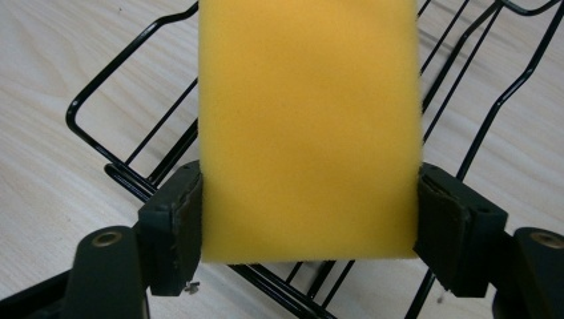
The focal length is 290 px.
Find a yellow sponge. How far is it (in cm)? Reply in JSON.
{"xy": [310, 129], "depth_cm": 8.8}
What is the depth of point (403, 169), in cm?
8.8
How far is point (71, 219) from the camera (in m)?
0.154
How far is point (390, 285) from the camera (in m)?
0.150
